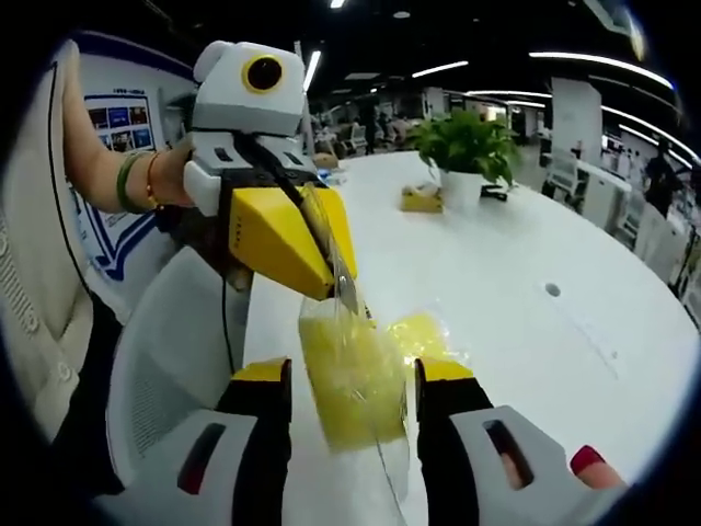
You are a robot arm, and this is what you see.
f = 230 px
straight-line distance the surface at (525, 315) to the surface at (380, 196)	0.678 meters
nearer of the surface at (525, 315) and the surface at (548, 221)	the surface at (525, 315)
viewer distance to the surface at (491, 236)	0.544 meters
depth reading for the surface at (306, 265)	0.069 meters
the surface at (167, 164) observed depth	0.132 meters
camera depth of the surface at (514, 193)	0.804 meters
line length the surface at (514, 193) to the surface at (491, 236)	0.478 meters
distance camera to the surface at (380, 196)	0.870 meters
